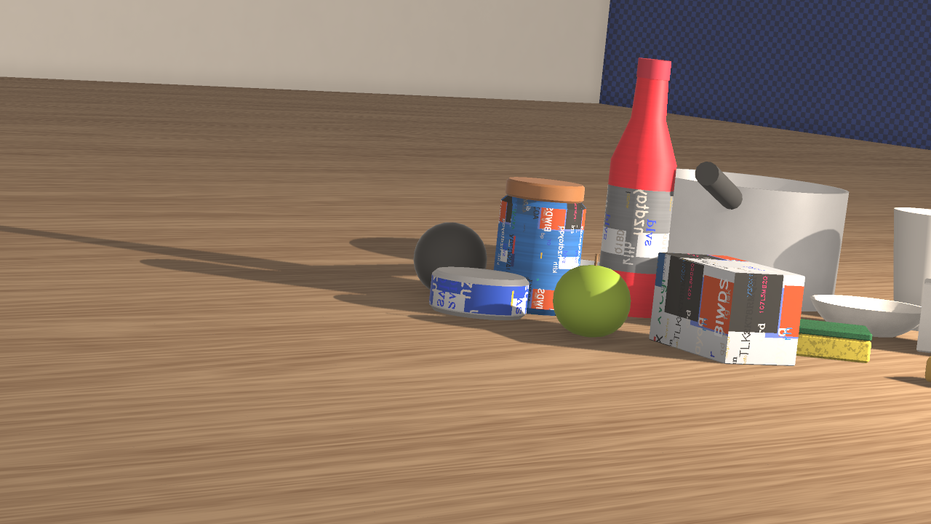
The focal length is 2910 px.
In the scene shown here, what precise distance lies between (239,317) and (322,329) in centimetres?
7.1

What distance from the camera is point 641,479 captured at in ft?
5.853

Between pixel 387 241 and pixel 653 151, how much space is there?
1.740 feet

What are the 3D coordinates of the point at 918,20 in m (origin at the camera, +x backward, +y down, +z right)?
(-6.155, -0.511, 0.959)

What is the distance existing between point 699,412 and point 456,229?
22.54 inches

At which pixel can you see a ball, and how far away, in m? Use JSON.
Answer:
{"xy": [448, 249], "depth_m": 2.602}

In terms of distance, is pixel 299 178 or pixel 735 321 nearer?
pixel 735 321

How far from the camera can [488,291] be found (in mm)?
2487

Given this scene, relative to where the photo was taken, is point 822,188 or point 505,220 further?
point 822,188

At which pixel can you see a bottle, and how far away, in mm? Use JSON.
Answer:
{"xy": [641, 189], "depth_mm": 2608}

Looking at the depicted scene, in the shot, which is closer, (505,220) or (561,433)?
(561,433)

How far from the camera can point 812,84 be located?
6.328m

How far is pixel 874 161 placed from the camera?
18.078 feet

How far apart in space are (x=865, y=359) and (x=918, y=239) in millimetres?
299

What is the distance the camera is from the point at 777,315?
7.809ft

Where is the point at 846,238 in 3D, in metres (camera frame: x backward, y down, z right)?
(-3.704, -0.030, 0.485)

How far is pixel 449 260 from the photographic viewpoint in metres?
2.601

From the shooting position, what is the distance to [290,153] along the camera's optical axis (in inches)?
163.92

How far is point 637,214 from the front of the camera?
8.565 ft
